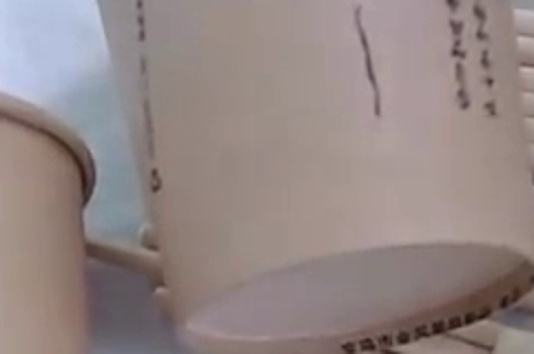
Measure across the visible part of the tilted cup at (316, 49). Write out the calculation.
Real size ≈ 5.2 cm
Opposite edges: (117, 68), (512, 32)
Size in pixels = √((512 - 117)² + (68 - 32)²) = 397 px
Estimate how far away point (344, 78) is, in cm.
11.8
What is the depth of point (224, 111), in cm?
12.2
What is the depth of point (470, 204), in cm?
11.9
